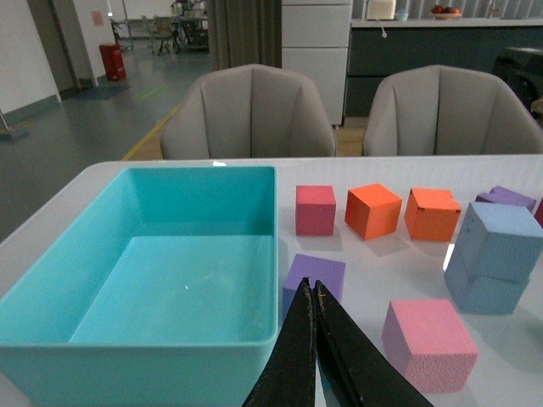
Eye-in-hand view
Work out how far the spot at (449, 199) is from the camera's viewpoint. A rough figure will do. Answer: Approx. 20 inches.
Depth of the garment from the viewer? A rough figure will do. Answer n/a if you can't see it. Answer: n/a
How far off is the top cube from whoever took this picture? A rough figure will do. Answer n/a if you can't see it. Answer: Approx. 13 inches.
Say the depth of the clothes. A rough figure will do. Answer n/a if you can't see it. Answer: n/a
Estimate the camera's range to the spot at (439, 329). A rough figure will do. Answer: Approx. 12 inches.
